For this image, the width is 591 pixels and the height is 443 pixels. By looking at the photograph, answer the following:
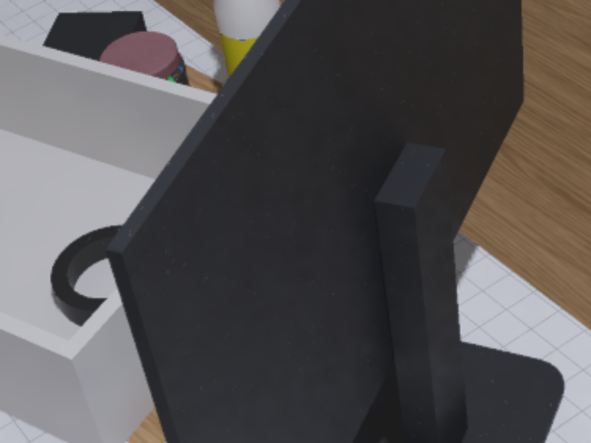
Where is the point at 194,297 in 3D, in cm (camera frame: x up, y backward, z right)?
(-3.5, -62.7, -4.6)

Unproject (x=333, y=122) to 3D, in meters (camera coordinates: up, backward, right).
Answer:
(0.053, -0.742, 0.020)

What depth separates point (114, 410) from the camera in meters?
1.044

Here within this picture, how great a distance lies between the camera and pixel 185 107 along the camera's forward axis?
3.936 ft

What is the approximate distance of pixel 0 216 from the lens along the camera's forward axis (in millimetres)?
1288

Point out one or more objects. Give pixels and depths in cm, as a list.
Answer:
- monitor (347, 265): 80.4 cm

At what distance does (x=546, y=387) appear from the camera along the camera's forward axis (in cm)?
104.7

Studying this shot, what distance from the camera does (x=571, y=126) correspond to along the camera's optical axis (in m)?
2.697

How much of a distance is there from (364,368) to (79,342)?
0.234 meters

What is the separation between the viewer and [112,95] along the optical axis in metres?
1.246

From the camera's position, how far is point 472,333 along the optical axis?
1109 mm

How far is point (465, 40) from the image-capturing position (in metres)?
0.931
